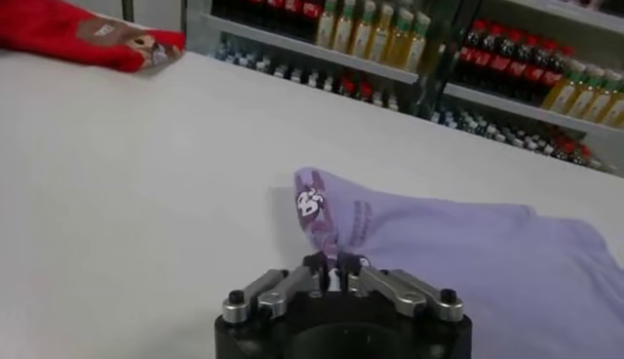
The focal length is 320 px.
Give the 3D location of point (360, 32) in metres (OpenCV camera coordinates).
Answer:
(0.184, -0.583, 1.230)

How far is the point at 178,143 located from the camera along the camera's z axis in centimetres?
33.1

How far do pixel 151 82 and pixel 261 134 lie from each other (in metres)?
0.180

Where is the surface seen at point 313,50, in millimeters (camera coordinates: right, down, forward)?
(5, -518, 1240)

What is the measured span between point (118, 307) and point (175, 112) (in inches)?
10.21

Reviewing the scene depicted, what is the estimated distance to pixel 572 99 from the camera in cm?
127.2

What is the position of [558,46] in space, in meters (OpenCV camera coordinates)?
(1.129, -0.634, 1.462)

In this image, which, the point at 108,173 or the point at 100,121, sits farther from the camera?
the point at 100,121

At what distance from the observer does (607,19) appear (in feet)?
3.702

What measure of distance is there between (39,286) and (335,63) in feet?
4.792

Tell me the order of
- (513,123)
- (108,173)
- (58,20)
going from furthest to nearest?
(513,123) > (58,20) > (108,173)

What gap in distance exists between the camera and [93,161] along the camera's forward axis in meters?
0.277

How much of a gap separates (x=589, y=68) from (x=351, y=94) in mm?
920

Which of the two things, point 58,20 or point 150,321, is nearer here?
point 150,321

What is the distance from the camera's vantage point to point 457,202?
370 mm

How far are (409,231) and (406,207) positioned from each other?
0.096 feet

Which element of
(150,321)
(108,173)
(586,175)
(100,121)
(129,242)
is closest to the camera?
(150,321)

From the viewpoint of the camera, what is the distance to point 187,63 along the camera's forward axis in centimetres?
52.6

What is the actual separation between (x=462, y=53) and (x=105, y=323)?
1385 mm

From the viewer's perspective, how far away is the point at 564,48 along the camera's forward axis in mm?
1220

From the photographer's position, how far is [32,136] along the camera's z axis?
286 millimetres

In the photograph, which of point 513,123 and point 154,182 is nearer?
point 154,182

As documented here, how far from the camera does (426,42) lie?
1.244m
